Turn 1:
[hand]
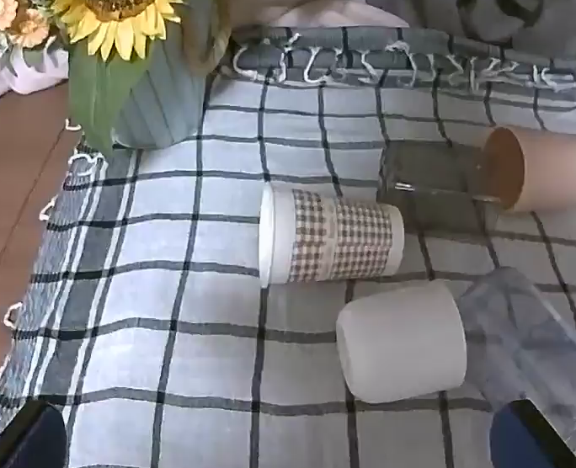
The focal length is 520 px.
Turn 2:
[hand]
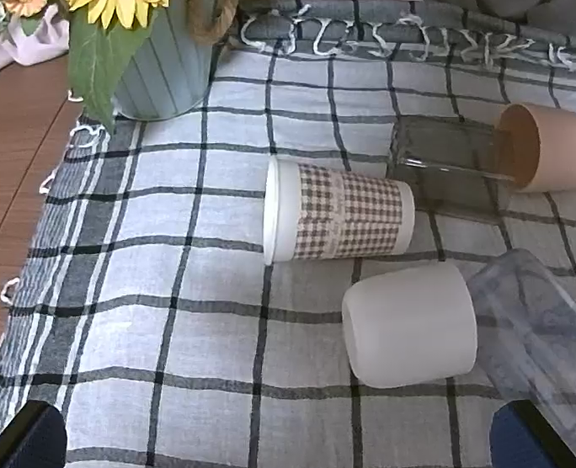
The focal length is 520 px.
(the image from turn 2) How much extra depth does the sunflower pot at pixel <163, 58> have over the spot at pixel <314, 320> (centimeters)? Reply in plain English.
From the camera, the sunflower pot at pixel <163, 58> is more distant than the spot at pixel <314, 320> by 7.6 centimeters.
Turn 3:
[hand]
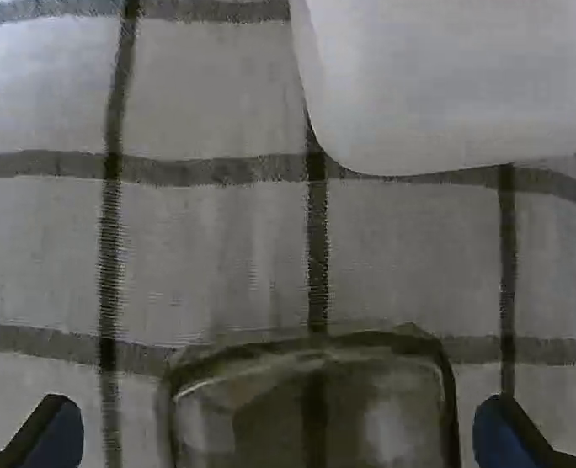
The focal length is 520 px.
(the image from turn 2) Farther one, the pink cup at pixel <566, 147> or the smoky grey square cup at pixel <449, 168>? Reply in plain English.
For the pink cup at pixel <566, 147> versus the smoky grey square cup at pixel <449, 168>, the deeper object is the smoky grey square cup.
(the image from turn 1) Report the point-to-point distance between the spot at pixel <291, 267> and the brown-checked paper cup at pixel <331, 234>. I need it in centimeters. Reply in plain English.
Between the spot at pixel <291, 267> and the brown-checked paper cup at pixel <331, 234>, the distance is 3.4 centimeters.
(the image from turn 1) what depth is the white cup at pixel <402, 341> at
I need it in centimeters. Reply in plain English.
From where the picture was taken, the white cup at pixel <402, 341> is about 27.4 centimeters away.
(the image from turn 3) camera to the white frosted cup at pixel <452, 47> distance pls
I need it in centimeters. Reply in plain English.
The white frosted cup at pixel <452, 47> appears at a camera distance of 9.4 centimeters.
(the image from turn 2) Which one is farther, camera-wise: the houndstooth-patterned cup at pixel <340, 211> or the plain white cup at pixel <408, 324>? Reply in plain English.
Of the houndstooth-patterned cup at pixel <340, 211> and the plain white cup at pixel <408, 324>, the more distant from the viewpoint is the houndstooth-patterned cup.
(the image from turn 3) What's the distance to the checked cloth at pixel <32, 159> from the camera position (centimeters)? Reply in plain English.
In camera coordinates, the checked cloth at pixel <32, 159> has a depth of 14.1 centimeters.
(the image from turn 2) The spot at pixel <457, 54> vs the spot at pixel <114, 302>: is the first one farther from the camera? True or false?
True
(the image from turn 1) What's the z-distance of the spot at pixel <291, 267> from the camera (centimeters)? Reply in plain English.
The picture puts the spot at pixel <291, 267> at a depth of 33.4 centimeters.
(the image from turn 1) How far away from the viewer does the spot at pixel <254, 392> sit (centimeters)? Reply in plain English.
The spot at pixel <254, 392> is at a depth of 31.4 centimeters.
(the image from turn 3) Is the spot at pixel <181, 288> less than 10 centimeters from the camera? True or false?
False
